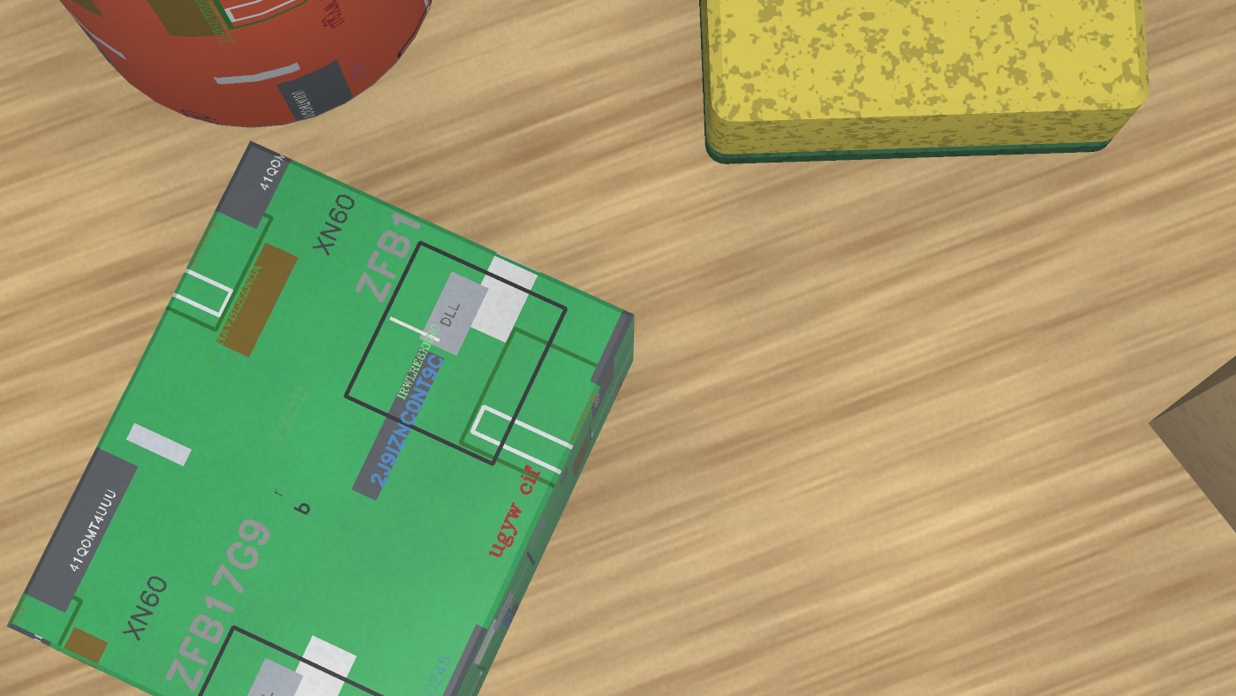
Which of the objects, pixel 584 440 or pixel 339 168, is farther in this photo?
pixel 339 168

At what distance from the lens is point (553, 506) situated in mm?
353

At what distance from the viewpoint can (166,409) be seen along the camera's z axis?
0.337 meters

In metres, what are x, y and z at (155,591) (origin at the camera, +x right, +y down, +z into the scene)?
(-0.069, 0.037, 0.332)

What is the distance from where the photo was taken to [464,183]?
0.390m

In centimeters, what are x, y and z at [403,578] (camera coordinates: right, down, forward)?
(-3.2, 3.5, 33.2)

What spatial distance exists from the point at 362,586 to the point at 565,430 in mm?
39

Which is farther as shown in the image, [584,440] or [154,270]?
[154,270]

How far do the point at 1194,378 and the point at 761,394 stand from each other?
0.247 feet

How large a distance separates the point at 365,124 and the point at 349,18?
4.1 centimetres

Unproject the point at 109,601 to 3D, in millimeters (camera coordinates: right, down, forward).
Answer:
(-76, 38, 332)

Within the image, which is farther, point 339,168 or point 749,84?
point 339,168

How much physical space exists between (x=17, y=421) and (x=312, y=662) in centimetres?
8.6

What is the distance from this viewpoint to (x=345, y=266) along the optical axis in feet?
1.116

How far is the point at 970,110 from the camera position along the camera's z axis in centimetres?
36.1

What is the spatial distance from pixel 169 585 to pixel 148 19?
8.5 centimetres

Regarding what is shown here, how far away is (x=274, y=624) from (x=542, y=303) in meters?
0.063

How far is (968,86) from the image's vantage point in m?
0.360

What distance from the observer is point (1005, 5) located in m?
0.362

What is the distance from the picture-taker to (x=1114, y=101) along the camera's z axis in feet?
1.183

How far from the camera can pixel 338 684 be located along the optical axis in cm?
33.0
